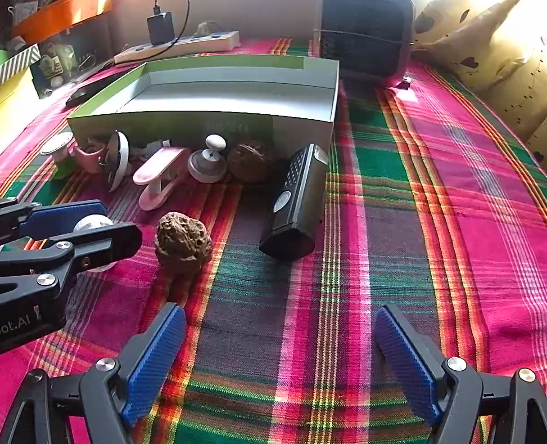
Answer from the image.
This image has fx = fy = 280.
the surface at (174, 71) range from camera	29.7 cm.
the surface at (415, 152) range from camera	20.2 cm.
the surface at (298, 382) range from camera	9.9 cm.
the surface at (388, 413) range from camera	8.6 cm.
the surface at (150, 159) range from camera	16.1 cm.
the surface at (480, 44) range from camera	33.9 cm.
